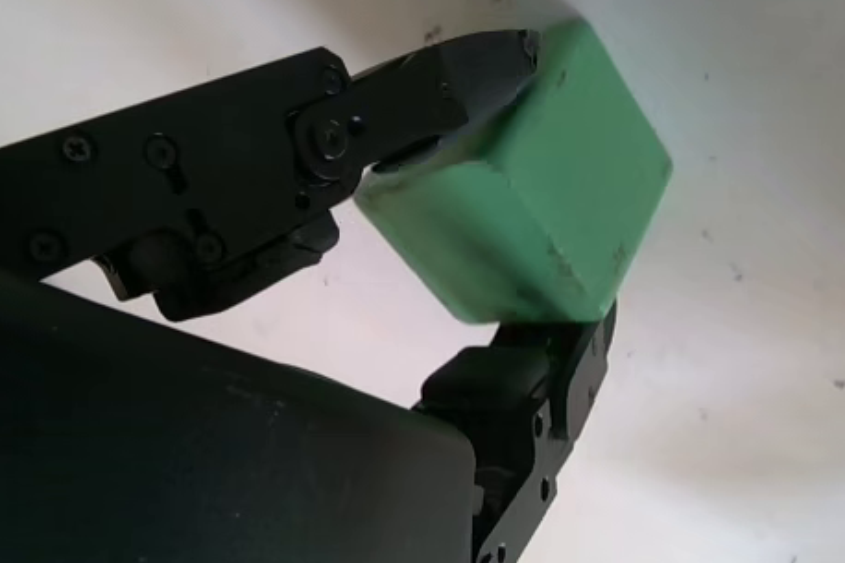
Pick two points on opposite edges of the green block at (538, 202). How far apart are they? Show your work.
Real span ≈ 6.2 cm
Opposite edges: (432, 288), (645, 117)
Span in pixels = √((645 − 432)² + (288 − 117)²) = 273 px
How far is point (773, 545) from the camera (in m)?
0.297
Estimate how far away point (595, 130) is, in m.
0.148
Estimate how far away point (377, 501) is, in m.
0.080
